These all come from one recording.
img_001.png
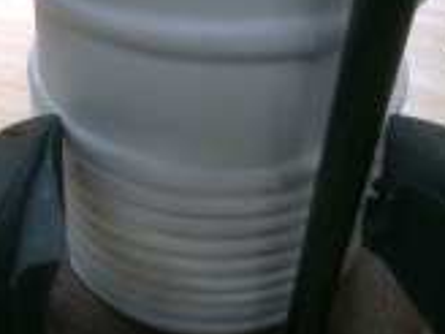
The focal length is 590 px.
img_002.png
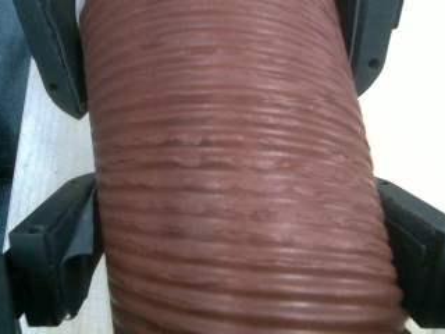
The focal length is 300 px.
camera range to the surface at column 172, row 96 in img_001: 8 cm
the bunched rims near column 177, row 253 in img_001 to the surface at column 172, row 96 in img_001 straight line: 3 cm
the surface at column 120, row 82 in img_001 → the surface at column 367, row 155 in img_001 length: 3 cm
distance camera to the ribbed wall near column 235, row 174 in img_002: 5 cm
